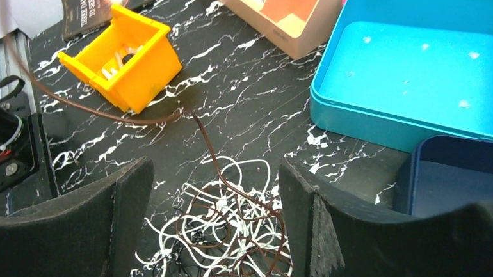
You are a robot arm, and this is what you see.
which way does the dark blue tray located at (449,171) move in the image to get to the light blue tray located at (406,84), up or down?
up
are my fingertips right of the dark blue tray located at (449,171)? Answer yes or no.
No.
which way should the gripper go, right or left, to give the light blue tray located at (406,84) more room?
left
